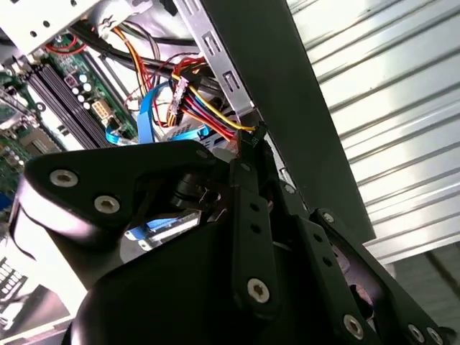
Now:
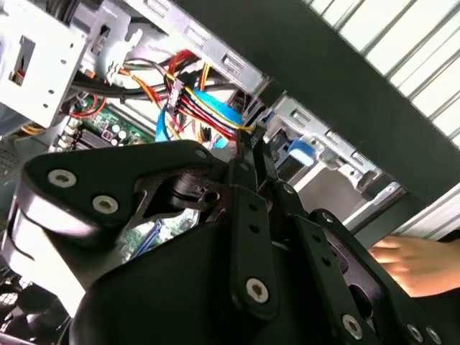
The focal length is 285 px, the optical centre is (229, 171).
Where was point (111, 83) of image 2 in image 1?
[99, 35]
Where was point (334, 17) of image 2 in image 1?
[319, 72]
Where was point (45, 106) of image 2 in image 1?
[33, 34]
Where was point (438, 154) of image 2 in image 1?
[354, 218]
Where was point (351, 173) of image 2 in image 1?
hidden
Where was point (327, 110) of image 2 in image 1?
[289, 151]
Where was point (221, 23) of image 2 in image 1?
[237, 44]
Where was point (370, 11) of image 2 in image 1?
[346, 81]
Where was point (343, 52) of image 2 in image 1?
[320, 113]
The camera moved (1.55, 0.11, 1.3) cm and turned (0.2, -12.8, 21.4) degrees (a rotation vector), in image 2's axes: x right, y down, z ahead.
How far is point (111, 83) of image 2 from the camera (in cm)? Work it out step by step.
In image 1: (99, 35)
Lens distortion: small
Corrected for the turn = (99, 35) rotated by (-0.2, 12.8, -21.4) degrees = (133, 89)
Disparity in x = 133 - 111 = 22 px
Pixels from centre = 133 - 229 = -96 px
Depth = (focal length × move right - pixels from centre × move ahead) / disparity = (285 × 1.55 - (-96) × 1.3) / 22 = (441.75 - (-124.8)) / 22 = 566.55 / 22 = 25.8 cm
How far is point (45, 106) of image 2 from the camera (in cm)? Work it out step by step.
In image 1: (33, 34)
Lens distortion: small
Corrected for the turn = (33, 34) rotated by (-0.2, 12.8, -21.4) degrees = (85, 112)
Disparity in x = 85 - 45 = 40 px
Pixels from centre = 85 - 229 = -144 px
Depth = (focal length × move right - pixels from centre × move ahead) / disparity = (285 × 1.55 - (-144) × 1.3) / 40 = (441.75 - (-187.2)) / 40 = 628.95 / 40 = 15.7 cm
